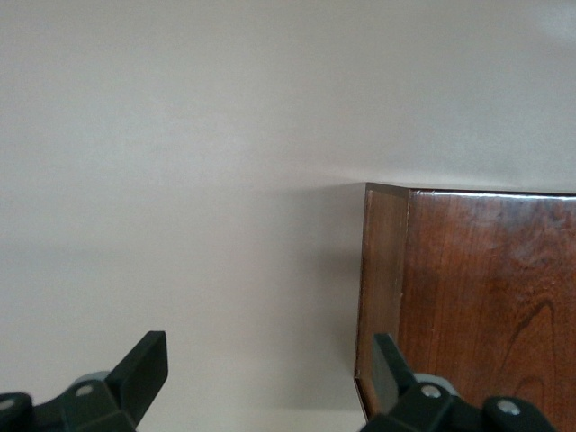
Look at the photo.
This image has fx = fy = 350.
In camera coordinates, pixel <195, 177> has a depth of 56.9 cm.
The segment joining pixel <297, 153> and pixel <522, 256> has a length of 33.9 cm.
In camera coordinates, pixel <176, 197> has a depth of 57.4 cm.
